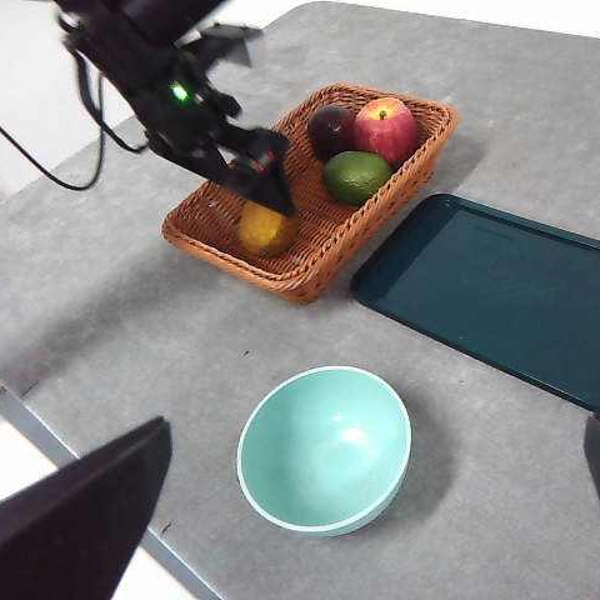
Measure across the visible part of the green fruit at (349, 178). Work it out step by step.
Real span ≈ 6.0 cm
Opposite edges: (333, 195), (374, 154)
Span in the image = √((374 - 333)² + (195 - 154)²) = 58 px
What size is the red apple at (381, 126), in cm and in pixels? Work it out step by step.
Real span ≈ 6.8 cm
Opposite edges: (358, 115), (416, 143)
Span in the image = √((416 - 358)² + (143 - 115)²) = 64 px
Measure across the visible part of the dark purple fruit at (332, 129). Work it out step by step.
Real span ≈ 5.3 cm
Opposite edges: (309, 138), (353, 123)
Span in the image = √((353 - 309)² + (138 - 123)²) = 46 px
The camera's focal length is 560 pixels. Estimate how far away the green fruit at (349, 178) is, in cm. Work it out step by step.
Depth = focal length × real span / span in the image = 560 × 6.0 / 58 = 57.9 cm
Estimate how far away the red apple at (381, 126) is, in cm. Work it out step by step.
Depth = focal length × real span / span in the image = 560 × 6.8 / 64 = 59.5 cm
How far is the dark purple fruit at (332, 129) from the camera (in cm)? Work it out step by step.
Depth = focal length × real span / span in the image = 560 × 5.3 / 46 = 64.5 cm
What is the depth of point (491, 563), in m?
0.37
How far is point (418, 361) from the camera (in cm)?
47.6
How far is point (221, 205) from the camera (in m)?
0.60
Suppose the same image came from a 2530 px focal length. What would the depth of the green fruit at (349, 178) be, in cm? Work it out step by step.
Depth = focal length × real span / span in the image = 2530 × 6.0 / 58 = 261.7 cm
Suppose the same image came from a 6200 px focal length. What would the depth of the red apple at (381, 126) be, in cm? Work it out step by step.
Depth = focal length × real span / span in the image = 6200 × 6.8 / 64 = 658.8 cm
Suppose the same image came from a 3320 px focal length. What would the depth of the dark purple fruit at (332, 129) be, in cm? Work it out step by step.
Depth = focal length × real span / span in the image = 3320 × 5.3 / 46 = 382.5 cm
